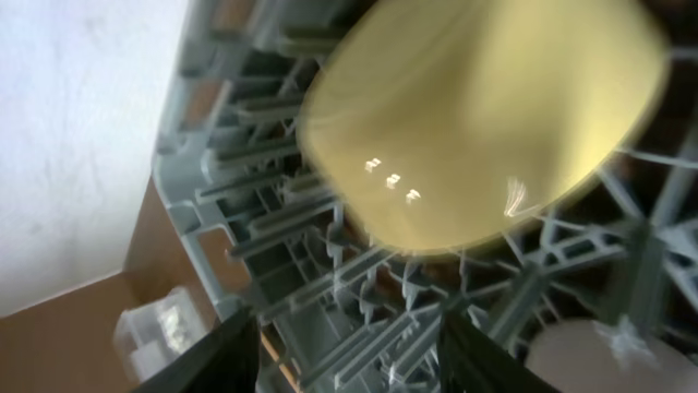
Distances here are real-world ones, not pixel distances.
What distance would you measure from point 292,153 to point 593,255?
0.747ft

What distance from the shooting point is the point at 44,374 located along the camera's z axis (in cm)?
86.2

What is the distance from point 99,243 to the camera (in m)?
0.80

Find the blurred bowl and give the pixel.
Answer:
(480, 120)

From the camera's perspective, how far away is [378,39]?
0.401 feet

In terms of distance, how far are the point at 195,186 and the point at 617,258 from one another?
315 millimetres

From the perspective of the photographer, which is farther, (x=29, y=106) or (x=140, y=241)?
(x=140, y=241)

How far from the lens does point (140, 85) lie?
0.44 metres

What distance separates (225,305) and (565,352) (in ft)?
0.80

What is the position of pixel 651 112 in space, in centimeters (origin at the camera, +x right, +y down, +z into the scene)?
(12.1, -3.2, 13.9)

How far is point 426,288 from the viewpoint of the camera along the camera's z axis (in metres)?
0.24

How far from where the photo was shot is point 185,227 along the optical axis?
308mm

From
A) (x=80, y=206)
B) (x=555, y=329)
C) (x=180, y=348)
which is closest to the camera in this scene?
(x=555, y=329)

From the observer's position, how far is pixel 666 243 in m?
0.14

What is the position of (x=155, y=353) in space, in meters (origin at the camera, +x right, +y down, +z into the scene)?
(-0.423, 0.350, 0.779)

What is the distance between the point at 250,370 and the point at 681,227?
0.17 metres

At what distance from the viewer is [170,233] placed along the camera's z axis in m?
0.64

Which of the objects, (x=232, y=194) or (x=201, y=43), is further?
(x=232, y=194)
